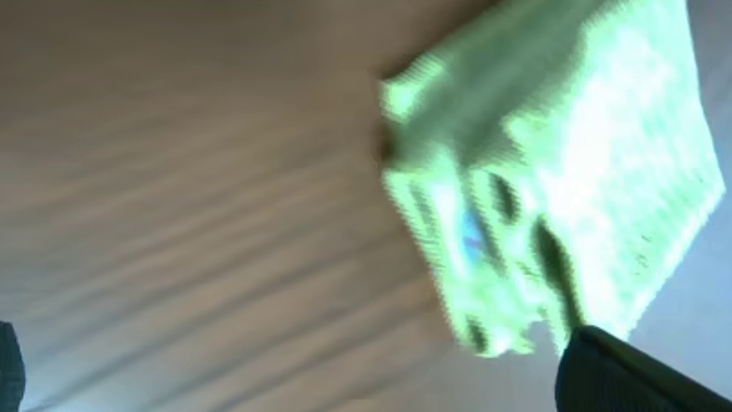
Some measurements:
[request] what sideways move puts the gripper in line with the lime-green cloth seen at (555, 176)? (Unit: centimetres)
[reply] 8.9 to the right
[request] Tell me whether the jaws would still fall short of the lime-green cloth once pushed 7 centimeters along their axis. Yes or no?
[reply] Yes.
